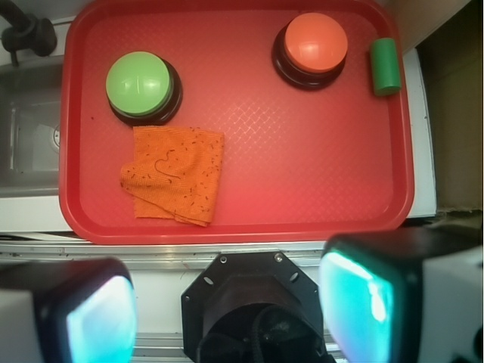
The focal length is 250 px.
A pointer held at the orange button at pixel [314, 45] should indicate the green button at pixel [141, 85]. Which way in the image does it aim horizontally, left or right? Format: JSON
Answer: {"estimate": "left"}
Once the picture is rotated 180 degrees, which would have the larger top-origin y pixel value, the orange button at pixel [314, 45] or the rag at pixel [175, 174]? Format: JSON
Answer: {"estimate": "the orange button"}
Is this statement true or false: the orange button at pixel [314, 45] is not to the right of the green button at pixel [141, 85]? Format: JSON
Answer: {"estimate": "false"}
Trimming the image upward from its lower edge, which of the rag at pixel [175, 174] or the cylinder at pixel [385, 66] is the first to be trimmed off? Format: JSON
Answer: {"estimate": "the rag"}
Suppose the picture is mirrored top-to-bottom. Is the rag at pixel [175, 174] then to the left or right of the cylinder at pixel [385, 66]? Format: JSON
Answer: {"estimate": "left"}
